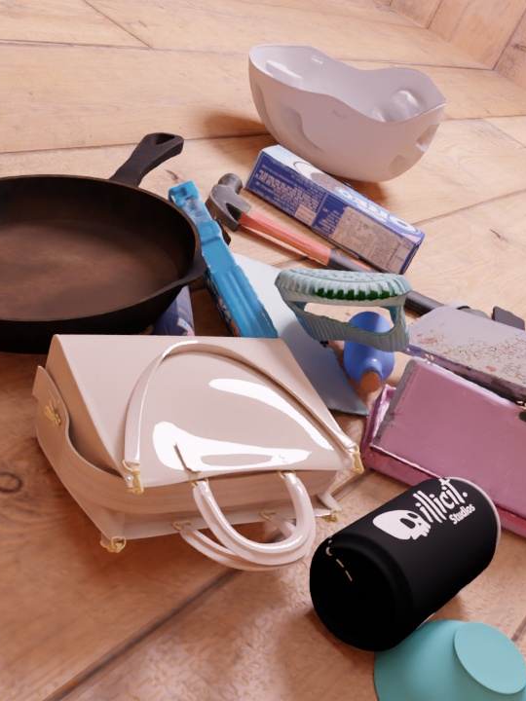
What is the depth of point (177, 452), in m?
0.53
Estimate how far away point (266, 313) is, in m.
0.80
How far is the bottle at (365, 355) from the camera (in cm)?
83.8
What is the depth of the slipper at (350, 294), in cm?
78.6
